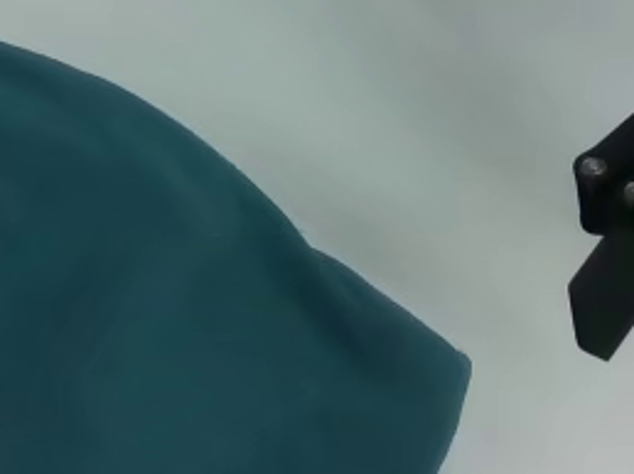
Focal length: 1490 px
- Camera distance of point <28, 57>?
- around 36.7 cm
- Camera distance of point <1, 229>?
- around 32.7 cm
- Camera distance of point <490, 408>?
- around 45.0 cm
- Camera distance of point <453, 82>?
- around 56.7 cm
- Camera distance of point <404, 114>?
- around 53.5 cm
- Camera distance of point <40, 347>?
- around 31.0 cm
